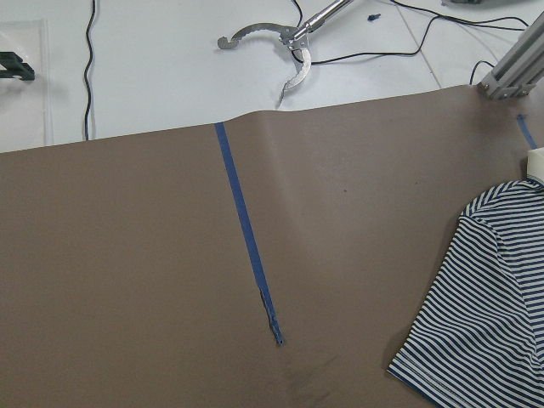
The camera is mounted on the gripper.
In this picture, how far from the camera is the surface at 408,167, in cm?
47cm.

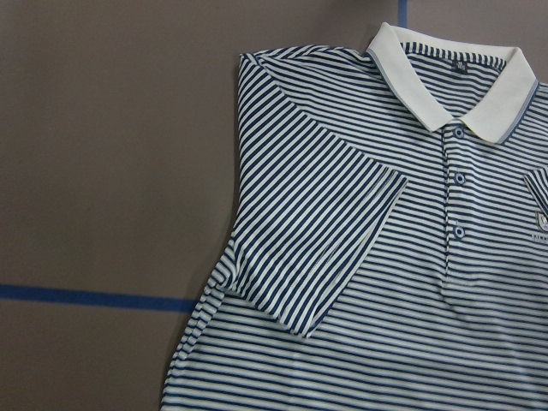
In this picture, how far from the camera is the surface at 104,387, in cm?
27cm.

